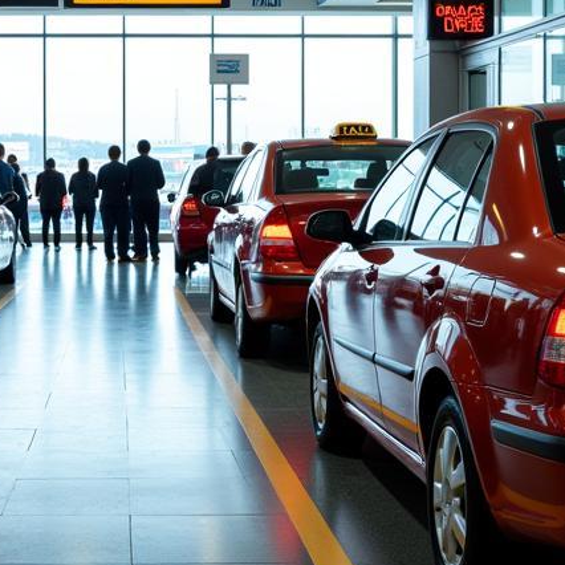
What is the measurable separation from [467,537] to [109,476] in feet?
7.95

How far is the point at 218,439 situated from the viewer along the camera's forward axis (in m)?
7.34

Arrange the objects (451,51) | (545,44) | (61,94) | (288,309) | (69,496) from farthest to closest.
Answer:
(61,94), (451,51), (545,44), (288,309), (69,496)

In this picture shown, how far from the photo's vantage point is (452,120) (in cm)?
560

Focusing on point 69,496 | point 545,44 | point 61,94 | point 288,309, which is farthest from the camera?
point 61,94

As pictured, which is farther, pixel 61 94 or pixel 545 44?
pixel 61 94

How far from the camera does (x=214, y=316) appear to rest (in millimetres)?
13620

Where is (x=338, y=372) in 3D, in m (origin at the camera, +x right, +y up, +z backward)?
(0.26, -0.41, -6.55)

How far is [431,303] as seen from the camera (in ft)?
15.9

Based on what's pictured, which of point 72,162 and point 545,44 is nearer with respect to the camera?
point 545,44

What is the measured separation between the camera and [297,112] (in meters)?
31.6

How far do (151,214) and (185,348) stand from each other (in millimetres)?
11485

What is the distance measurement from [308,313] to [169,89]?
79.7ft

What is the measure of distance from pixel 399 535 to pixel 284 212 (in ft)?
15.3

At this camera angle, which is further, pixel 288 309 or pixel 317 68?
pixel 317 68

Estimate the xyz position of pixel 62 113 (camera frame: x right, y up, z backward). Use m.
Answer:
(-4.81, 3.71, -30.69)

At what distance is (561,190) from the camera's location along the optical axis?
441 cm

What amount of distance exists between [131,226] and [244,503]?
826 inches

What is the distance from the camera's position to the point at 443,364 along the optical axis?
4.55m

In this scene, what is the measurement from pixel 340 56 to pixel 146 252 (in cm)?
957

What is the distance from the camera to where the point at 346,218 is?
6.13 meters

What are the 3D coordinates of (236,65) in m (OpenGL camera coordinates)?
(-0.87, 4.12, -26.84)

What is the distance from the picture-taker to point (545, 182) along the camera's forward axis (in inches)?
175
